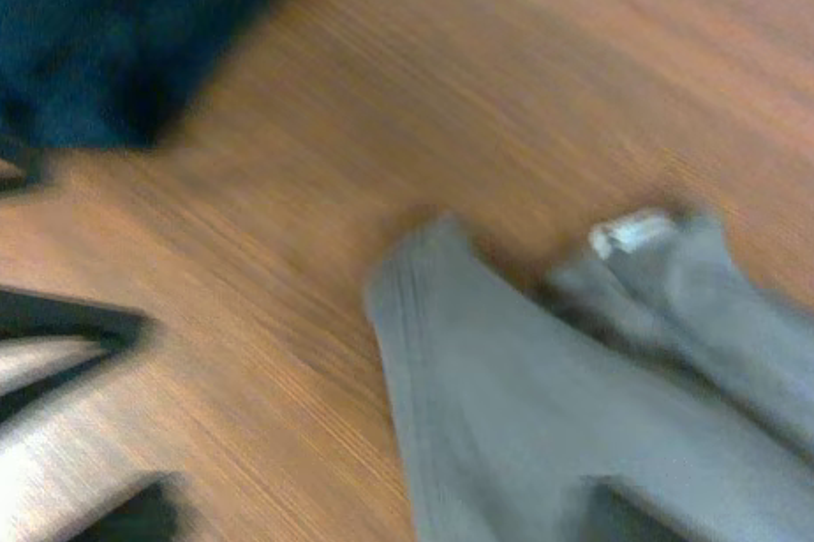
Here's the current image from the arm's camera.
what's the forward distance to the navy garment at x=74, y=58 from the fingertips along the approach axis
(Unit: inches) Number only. 12.0
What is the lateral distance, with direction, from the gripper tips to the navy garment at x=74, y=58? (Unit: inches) left 7.4
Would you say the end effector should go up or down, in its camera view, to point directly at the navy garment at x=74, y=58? up
